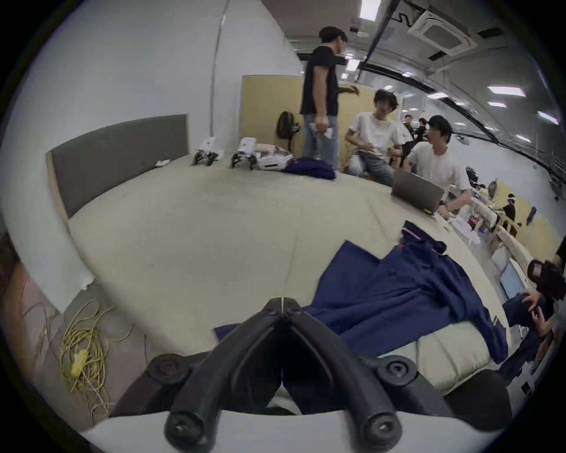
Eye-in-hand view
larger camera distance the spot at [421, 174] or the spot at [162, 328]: The spot at [421, 174]
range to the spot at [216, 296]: 27 cm
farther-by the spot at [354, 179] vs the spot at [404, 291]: 72 cm
